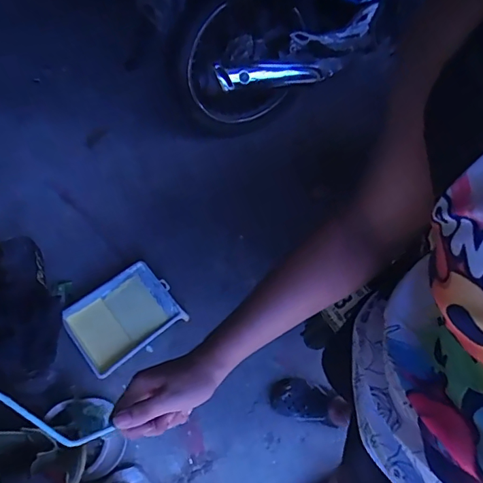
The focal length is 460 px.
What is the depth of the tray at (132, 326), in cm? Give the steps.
Opposite edges: (77, 348), (168, 287)
Real size: about 34.8 cm
Size in pixels = sqrt((168 - 77)^2 + (348 - 287)^2) = 110 px
Depth = focal length * real size / size in pixels = 460 * 34.8 / 110 = 145.5 cm
